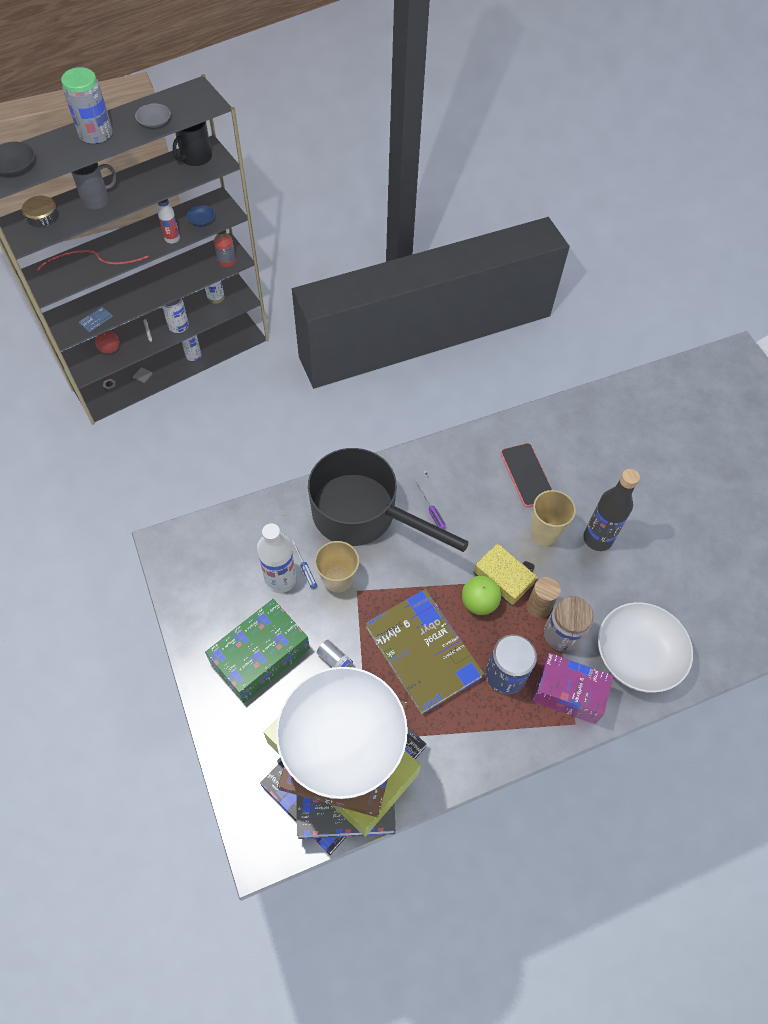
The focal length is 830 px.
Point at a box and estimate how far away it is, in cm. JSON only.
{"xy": [573, 688], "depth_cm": 143.7}
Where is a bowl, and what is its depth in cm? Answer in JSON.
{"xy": [645, 647], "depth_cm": 153.9}
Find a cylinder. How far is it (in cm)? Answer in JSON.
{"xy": [543, 597], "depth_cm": 149.5}
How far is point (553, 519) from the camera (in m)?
1.649
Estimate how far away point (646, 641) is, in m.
1.544
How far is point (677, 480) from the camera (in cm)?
172.3
